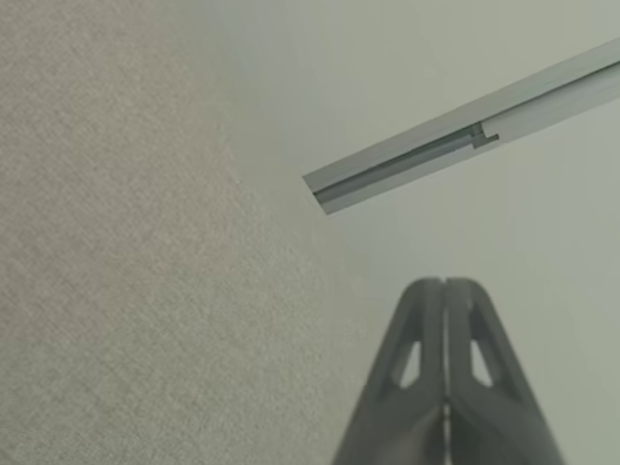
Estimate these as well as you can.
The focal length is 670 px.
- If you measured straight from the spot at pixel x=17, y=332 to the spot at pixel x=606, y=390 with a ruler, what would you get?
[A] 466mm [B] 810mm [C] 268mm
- [B]
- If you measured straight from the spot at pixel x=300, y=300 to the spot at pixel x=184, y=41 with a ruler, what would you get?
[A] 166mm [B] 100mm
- [A]
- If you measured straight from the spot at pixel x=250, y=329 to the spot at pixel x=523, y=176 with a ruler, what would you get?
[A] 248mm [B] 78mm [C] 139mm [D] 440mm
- [D]
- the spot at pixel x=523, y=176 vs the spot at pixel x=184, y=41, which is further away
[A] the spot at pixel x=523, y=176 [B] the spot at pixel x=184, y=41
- [A]
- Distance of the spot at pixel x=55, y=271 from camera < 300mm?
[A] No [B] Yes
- [B]
